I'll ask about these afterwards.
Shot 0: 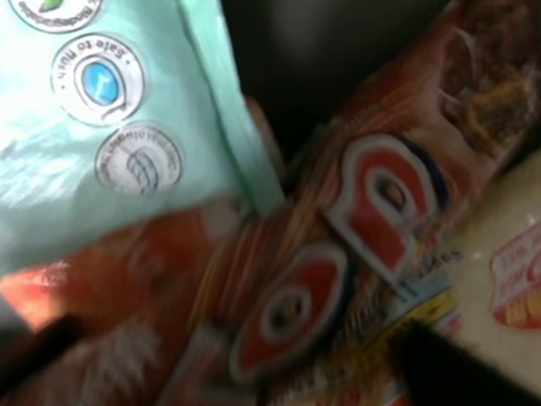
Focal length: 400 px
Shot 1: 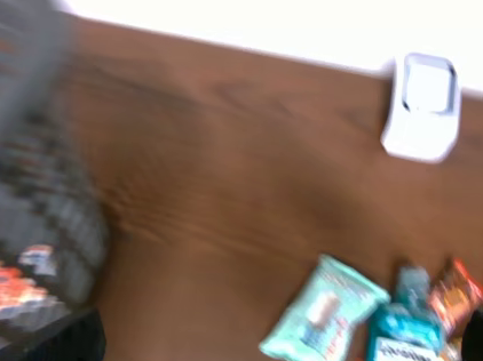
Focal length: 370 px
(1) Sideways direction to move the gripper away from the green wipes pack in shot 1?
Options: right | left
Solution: left
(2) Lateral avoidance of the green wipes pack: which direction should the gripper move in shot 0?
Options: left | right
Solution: right
